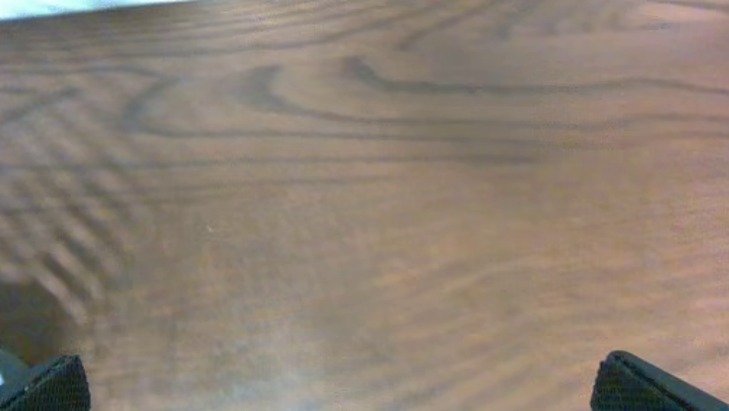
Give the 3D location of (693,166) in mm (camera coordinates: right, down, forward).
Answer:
(232, -27, 340)

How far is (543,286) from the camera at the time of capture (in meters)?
0.318

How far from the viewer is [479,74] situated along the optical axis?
350 mm

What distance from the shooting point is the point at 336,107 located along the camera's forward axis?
0.341m

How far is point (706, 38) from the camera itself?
0.362m

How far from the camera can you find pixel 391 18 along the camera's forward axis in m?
0.358

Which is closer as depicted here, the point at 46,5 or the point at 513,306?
the point at 513,306

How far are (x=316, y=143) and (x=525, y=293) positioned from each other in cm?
17.7

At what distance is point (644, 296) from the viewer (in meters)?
0.319

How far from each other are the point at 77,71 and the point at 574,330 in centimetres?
39.9

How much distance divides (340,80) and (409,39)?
0.199 ft

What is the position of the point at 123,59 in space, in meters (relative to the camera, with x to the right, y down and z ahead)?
(-0.180, -0.109, 0.344)

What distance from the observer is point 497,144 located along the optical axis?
0.339 metres

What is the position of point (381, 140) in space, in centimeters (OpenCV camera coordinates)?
(1.2, -4.6, 33.7)

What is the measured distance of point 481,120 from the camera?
34.2cm

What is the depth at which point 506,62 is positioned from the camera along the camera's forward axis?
35.2cm

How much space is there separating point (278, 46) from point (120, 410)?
10.83 inches

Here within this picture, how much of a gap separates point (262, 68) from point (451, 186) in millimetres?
162

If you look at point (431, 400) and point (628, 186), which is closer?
point (431, 400)

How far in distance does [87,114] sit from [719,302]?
0.461 metres
